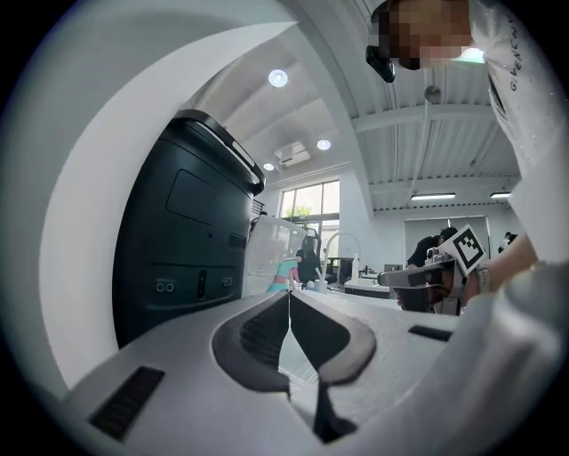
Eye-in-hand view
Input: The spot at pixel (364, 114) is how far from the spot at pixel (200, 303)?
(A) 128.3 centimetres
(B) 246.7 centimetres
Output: B
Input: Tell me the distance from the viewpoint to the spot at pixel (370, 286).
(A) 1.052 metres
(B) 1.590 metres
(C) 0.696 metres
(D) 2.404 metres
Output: A
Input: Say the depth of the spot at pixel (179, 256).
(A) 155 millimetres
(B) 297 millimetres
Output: B
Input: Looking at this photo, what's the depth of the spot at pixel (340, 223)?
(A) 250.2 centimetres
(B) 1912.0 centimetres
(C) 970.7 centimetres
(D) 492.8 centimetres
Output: D
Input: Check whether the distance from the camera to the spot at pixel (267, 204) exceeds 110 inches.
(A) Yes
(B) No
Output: A
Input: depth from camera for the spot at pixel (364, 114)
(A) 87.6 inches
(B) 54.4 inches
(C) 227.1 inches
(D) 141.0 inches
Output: B
